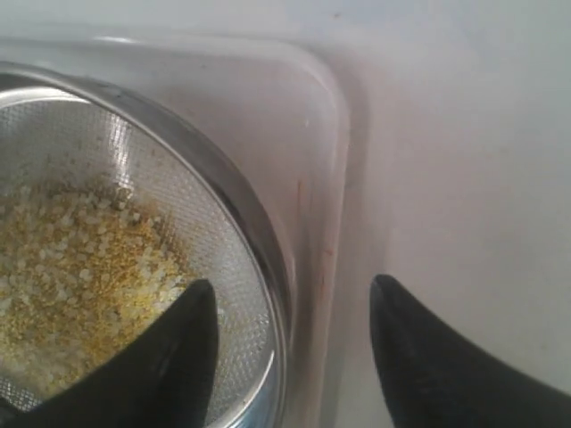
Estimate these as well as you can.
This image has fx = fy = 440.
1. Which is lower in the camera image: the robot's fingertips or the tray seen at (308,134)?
the robot's fingertips
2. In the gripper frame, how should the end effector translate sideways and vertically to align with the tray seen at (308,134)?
right: 0.9cm, up: 3.5cm
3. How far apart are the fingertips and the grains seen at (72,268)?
12.9cm
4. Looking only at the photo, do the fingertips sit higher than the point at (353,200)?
no
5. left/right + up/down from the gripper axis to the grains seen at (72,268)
left: 9.8cm, down: 2.9cm
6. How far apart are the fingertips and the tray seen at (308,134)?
8.3cm
